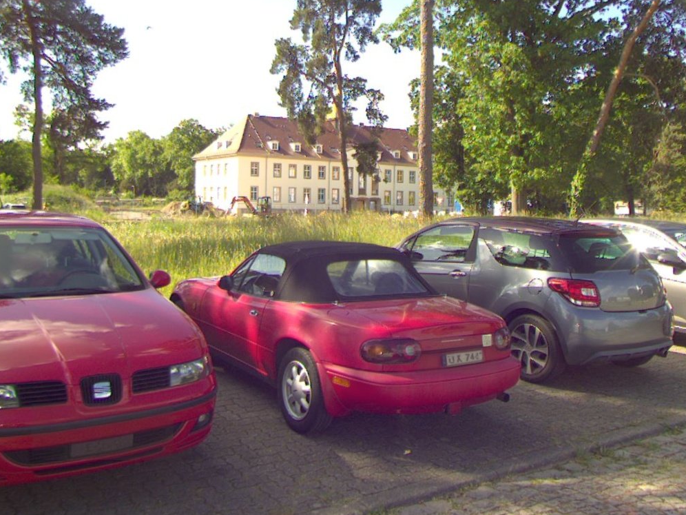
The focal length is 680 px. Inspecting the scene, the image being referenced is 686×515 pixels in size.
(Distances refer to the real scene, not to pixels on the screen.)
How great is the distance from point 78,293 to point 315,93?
54160 mm

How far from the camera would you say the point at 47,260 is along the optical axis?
18.3 feet

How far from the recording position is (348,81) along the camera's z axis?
5618cm

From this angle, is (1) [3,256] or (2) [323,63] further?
(2) [323,63]

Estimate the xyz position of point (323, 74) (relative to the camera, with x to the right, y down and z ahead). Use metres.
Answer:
(-1.70, -14.98, 56.78)

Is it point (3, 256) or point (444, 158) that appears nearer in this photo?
point (3, 256)

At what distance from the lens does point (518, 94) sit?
1714 inches

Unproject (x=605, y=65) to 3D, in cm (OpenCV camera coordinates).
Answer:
(1762, -1249, 4618)

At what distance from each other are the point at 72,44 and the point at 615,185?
57590mm

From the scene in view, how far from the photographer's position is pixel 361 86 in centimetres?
5587

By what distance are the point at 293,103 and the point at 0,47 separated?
78.6ft

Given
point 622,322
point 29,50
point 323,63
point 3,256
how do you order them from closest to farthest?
point 3,256
point 622,322
point 29,50
point 323,63

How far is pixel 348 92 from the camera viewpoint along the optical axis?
190 feet

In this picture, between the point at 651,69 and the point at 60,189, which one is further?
the point at 60,189

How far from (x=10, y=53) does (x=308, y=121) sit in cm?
2473

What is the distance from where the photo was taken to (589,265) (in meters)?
6.26

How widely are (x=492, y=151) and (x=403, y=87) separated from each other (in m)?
31.6

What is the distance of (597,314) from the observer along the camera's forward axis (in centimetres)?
620

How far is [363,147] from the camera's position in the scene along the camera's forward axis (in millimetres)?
56175

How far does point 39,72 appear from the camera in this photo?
4034 centimetres

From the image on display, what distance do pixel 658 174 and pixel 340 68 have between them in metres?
26.4

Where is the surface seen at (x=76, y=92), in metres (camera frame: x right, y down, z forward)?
(-18.48, -10.94, 45.13)

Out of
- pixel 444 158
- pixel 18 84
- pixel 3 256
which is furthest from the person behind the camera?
pixel 444 158
